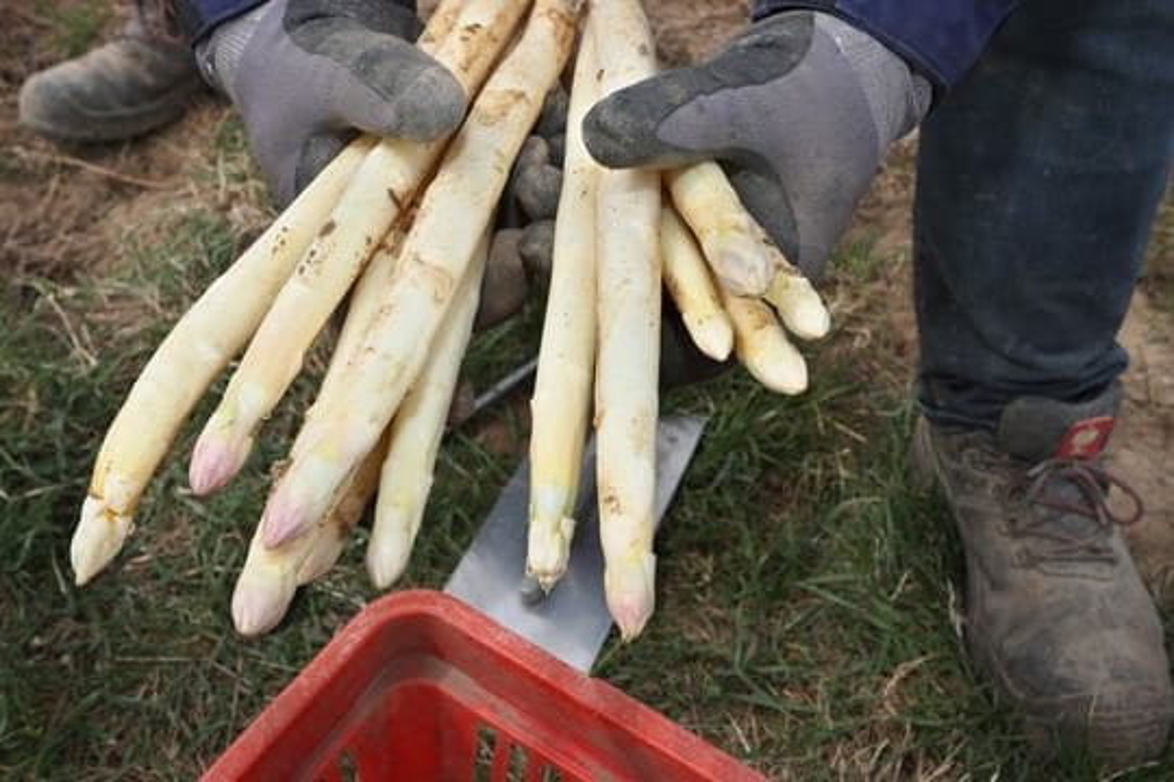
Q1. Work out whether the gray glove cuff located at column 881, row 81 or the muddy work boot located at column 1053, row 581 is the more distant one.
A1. Farther: the muddy work boot

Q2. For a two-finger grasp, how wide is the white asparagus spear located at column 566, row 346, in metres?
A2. Just about 0.019 metres.

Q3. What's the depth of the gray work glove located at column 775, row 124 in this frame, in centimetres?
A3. The camera is 79.0 centimetres from the gray work glove located at column 775, row 124.

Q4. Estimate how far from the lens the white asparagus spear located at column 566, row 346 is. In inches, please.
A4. That's 30.7 inches.

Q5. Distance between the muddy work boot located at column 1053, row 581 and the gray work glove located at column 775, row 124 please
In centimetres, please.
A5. Just about 37.5 centimetres.

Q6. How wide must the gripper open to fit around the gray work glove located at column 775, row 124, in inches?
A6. Maybe 4.1 inches.

